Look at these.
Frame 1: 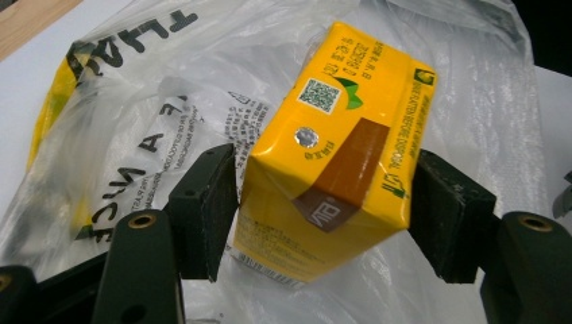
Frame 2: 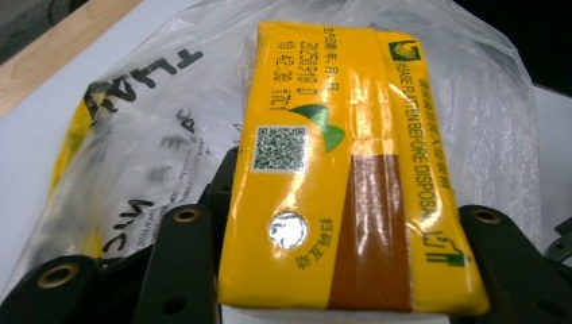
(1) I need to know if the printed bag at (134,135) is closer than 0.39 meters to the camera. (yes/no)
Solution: Yes.
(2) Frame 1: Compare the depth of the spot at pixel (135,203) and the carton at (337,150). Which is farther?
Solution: The spot at pixel (135,203).
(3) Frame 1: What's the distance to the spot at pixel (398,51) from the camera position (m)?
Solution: Roughly 0.097 meters.
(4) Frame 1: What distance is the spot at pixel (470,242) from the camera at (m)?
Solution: Roughly 0.071 meters.
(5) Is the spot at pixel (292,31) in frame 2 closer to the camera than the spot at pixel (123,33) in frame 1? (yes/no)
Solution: Yes.
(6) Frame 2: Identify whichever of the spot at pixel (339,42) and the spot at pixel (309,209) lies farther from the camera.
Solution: The spot at pixel (339,42).
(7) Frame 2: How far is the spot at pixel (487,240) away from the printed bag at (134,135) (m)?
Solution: Roughly 0.201 meters.
